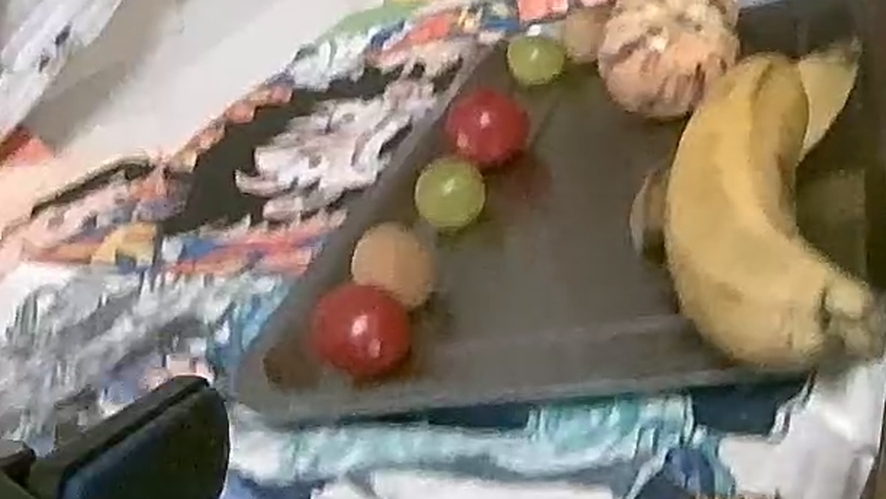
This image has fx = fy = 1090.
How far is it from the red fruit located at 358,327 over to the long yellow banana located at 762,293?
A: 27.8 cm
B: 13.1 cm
B: 13.1 cm
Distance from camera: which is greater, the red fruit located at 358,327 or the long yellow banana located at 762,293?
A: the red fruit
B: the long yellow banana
A: the red fruit
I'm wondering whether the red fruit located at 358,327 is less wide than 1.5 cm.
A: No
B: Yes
A: No
